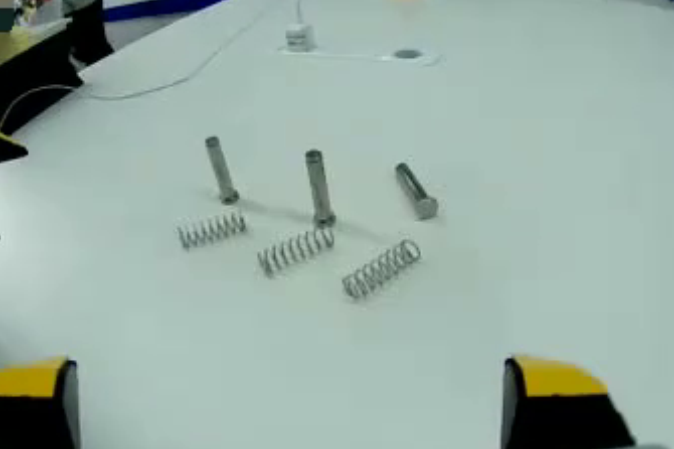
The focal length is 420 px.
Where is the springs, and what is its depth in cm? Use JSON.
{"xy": [298, 254], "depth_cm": 28.3}
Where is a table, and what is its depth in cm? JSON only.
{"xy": [650, 129], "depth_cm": 32.0}
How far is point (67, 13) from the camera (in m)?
2.105
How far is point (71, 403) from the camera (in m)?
0.067
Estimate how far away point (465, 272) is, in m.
0.243
